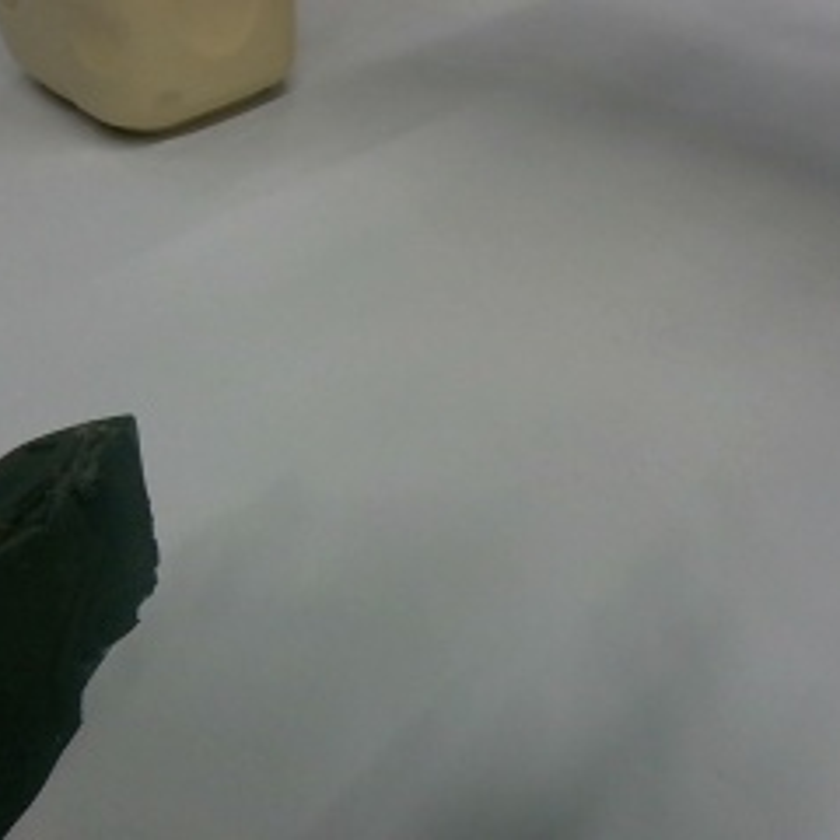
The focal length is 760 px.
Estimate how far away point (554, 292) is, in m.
0.227
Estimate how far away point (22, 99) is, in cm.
26.7
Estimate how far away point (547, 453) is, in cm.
18.6
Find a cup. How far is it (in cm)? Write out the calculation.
Position in the image: (148, 61)
Edge pixels: (19, 66), (292, 66)
Size in the image = 292 - 19 = 273 px
Real size: about 9.2 cm
Depth = focal length * real size / size in the image = 760 * 9.2 / 273 = 25.6 cm
